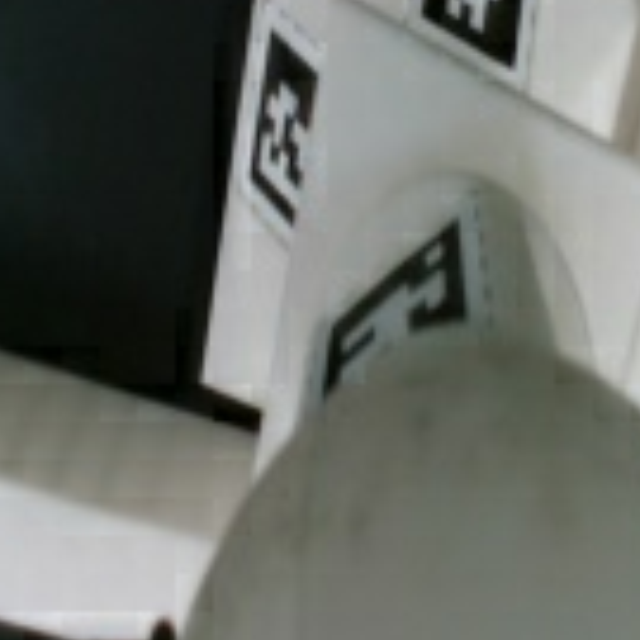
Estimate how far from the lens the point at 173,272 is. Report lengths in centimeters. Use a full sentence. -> From where the picture was taken, the point at 173,272 is about 19 cm away.
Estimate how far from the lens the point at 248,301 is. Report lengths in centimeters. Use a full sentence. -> From where the picture was taken, the point at 248,301 is about 17 cm away.
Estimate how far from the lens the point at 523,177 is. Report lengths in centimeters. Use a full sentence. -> From where the picture was taken, the point at 523,177 is about 11 cm away.
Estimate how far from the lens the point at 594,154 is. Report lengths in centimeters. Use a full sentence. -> From where the picture was taken, the point at 594,154 is about 11 cm away.
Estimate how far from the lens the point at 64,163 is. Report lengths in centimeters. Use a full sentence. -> From where the picture was taken, the point at 64,163 is about 18 cm away.
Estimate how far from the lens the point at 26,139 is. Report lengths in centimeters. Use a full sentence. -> From where the picture was taken, the point at 26,139 is about 18 cm away.
